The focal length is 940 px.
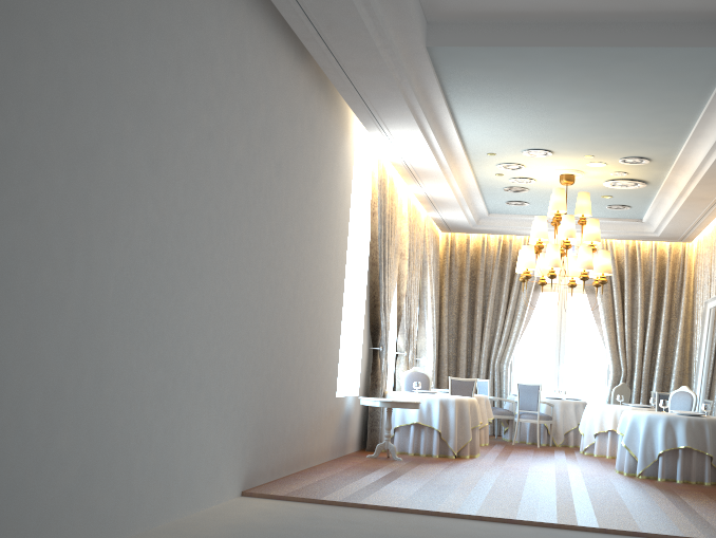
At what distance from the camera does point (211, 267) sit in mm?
7225

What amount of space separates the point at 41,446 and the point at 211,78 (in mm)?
3192

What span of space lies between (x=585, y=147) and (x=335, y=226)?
385 centimetres

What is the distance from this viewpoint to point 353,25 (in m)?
8.05

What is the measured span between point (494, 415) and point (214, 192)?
11122 millimetres

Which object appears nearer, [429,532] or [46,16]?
[46,16]

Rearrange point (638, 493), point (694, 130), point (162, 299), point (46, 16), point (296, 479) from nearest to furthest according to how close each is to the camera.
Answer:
point (46, 16) → point (162, 299) → point (296, 479) → point (638, 493) → point (694, 130)

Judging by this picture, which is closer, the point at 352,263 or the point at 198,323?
the point at 198,323

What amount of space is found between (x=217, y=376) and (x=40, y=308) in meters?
2.73

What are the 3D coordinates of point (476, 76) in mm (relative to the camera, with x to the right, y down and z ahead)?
(1271, -2057, 9984)

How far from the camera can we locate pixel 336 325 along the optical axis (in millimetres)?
11430

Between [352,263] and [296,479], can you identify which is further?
[352,263]

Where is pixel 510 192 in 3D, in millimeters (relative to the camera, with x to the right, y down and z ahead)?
(2632, -1312, 16109)

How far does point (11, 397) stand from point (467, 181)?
1125cm

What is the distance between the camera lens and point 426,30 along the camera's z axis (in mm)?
9151

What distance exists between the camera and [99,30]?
531cm

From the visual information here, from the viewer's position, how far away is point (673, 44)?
8701 mm

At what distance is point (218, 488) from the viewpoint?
762 centimetres

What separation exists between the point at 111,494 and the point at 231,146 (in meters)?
2.98

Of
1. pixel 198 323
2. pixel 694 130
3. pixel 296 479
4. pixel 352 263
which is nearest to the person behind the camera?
pixel 198 323

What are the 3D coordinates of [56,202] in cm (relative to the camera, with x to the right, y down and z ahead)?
(-159, -35, 496)

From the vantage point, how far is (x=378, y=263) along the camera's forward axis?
13.2m

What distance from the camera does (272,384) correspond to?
8967 mm
